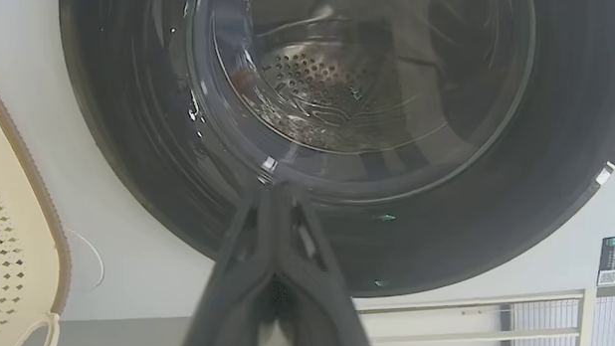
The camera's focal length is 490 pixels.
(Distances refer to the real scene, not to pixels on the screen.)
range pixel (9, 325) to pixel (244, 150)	26.8cm.
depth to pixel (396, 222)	46.1cm.
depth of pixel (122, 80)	38.9cm.
